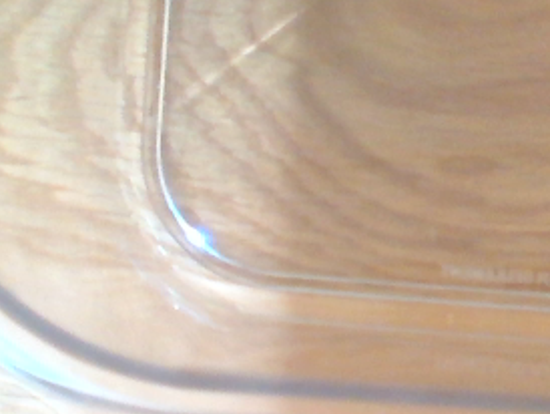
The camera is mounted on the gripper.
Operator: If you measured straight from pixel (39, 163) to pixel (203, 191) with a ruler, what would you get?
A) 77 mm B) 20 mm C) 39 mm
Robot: C) 39 mm
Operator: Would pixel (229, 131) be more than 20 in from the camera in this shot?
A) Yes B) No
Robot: B) No
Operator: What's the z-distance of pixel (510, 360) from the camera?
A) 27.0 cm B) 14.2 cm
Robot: A) 27.0 cm
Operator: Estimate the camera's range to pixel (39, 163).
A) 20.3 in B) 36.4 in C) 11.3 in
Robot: C) 11.3 in
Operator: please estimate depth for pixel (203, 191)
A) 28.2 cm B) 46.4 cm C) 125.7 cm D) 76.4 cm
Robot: A) 28.2 cm
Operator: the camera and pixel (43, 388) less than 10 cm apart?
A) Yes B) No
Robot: B) No
